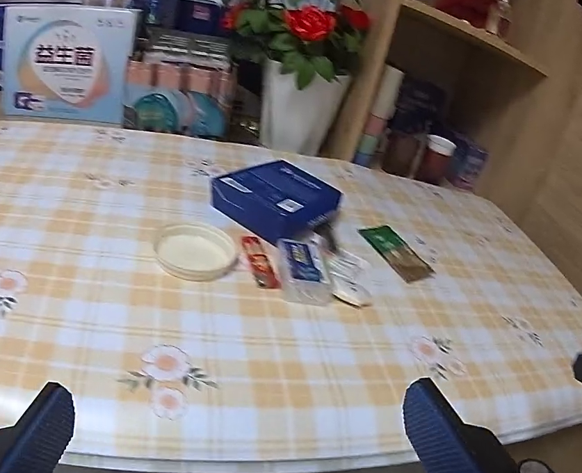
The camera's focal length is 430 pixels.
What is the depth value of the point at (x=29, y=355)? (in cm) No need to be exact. That's 28cm.
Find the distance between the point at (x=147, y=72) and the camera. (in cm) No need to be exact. About 70cm.
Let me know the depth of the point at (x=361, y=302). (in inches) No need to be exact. 18in.
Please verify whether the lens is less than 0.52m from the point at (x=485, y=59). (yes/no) no
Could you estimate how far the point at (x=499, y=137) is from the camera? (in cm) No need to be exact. The camera is 97cm from the point at (x=499, y=137).
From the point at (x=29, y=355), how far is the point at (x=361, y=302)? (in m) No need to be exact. Estimated: 0.33m.
